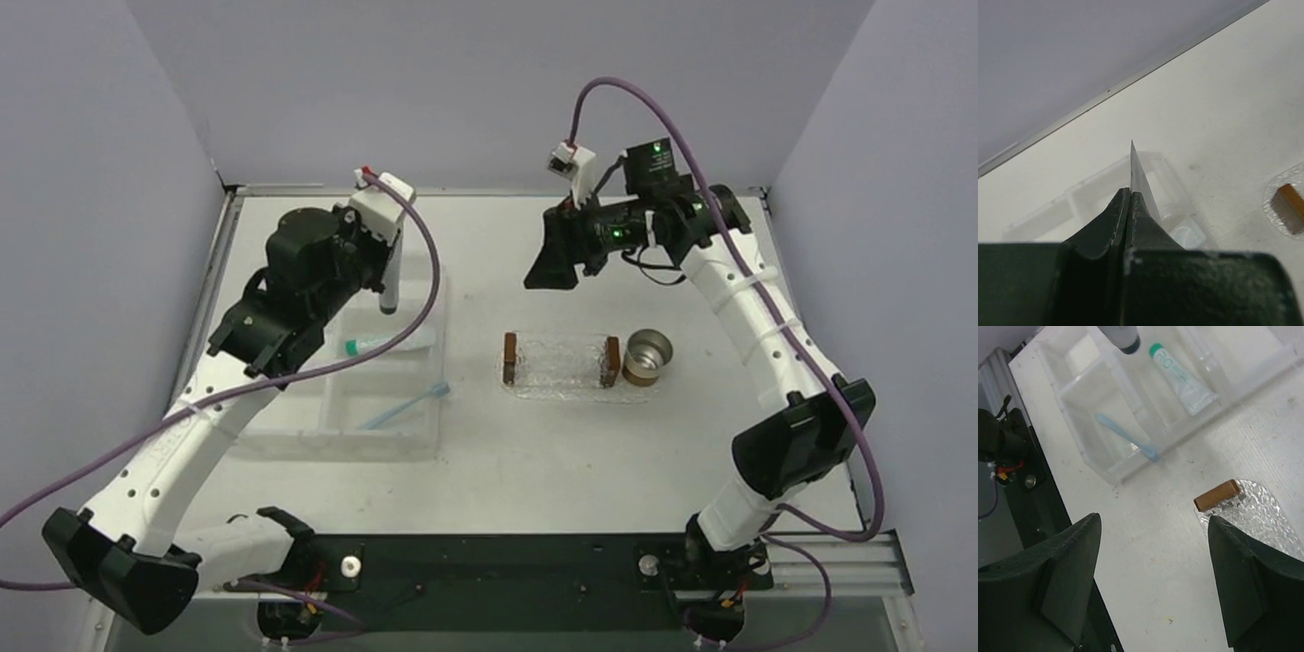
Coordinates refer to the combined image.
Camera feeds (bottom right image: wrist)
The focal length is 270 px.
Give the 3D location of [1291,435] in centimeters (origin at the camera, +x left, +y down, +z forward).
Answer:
(-22.0, -7.9, 37.5)

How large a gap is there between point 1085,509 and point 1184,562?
0.22m

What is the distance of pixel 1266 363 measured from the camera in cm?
36.1

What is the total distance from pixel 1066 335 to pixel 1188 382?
1.036ft

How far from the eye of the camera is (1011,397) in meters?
0.62

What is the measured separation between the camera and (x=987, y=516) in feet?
2.13

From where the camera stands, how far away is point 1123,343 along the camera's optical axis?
0.969 ft

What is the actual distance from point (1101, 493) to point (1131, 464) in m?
0.10

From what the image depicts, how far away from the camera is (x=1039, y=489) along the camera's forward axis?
58.6 cm

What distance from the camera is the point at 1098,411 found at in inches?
20.95

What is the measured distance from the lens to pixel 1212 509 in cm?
41.0

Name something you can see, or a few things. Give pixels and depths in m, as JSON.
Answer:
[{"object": "slim light-blue translucent toothbrush", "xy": [1127, 435], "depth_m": 0.494}]

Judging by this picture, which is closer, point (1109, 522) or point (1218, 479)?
point (1218, 479)

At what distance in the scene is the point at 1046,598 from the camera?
81 mm

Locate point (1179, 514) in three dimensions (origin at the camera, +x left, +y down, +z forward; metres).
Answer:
(-0.064, 0.042, 0.442)

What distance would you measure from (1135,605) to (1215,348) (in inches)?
18.11

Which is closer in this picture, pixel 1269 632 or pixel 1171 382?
pixel 1269 632

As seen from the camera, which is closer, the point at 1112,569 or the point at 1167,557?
the point at 1167,557
